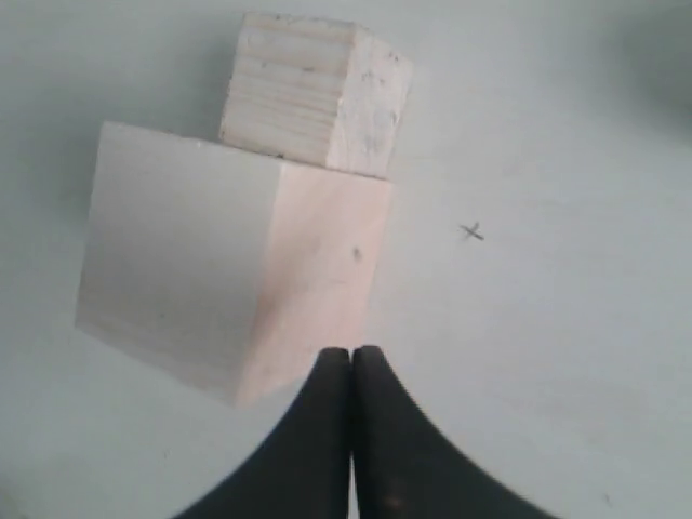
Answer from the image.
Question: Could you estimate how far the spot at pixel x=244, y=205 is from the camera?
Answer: Around 15.1 cm

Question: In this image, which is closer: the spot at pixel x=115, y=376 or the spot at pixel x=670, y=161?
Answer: The spot at pixel x=670, y=161

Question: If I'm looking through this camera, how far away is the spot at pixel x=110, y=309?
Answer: Around 17.9 cm

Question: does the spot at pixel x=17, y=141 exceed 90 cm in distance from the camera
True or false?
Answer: False

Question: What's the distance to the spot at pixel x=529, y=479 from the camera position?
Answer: Around 20.0 cm

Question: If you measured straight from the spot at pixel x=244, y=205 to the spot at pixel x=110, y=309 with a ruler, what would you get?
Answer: Around 6.5 cm

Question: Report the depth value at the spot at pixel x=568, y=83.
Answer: Around 18.7 cm

